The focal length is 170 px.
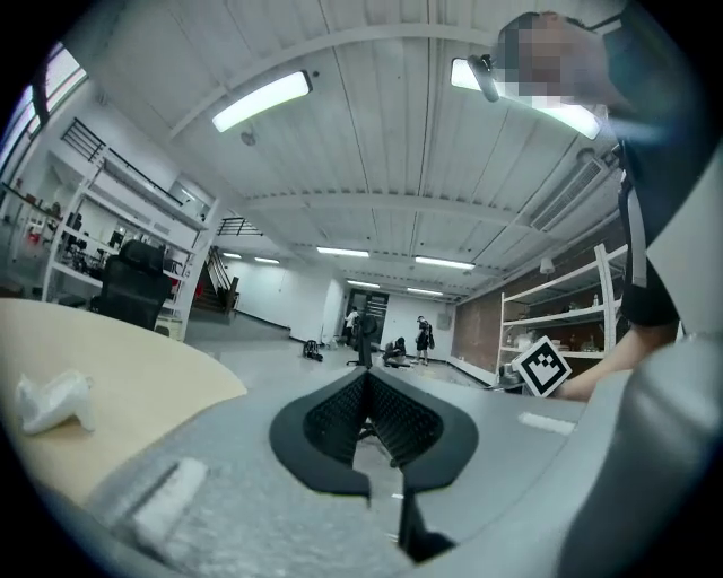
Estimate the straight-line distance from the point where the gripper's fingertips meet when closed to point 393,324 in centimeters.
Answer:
547.2

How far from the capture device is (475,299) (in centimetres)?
512.8

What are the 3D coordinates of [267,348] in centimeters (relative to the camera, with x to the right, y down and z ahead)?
(-227.9, 150.8, 353.4)

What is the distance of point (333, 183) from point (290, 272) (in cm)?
363.6

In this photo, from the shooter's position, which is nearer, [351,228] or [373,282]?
[351,228]

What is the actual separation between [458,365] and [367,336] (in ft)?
17.477

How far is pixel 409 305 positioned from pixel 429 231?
293.2 cm

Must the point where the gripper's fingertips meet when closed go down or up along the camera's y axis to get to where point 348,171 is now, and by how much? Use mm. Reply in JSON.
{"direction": "up", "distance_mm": 1576}

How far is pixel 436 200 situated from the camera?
2.146 meters

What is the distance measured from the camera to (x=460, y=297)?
5.303m

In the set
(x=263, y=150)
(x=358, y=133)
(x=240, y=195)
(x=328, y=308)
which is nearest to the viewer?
(x=358, y=133)

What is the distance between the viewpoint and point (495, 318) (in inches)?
149.07

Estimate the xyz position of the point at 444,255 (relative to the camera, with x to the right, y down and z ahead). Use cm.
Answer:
(190.5, -67.8, 381.8)

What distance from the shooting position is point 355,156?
1795mm

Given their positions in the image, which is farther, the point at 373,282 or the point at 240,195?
the point at 373,282

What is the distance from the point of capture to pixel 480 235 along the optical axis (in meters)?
2.687

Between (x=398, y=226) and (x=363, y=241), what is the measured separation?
1.093 meters

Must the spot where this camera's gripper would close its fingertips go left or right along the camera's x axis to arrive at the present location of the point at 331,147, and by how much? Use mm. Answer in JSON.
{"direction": "left", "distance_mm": 404}

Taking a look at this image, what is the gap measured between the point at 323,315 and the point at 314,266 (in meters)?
1.528

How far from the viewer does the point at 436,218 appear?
261.2 centimetres

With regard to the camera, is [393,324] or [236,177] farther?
[393,324]

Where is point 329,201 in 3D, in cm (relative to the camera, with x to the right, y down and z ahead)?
(-54.8, -128.6, 246.8)

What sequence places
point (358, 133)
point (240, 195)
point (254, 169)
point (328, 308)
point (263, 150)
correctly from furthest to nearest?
point (328, 308)
point (240, 195)
point (254, 169)
point (263, 150)
point (358, 133)

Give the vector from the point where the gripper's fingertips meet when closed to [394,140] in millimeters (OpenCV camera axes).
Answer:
(317, -1600, 1388)

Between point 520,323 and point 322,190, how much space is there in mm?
3737

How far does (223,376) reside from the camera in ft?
1.506

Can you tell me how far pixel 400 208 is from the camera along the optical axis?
2.260m
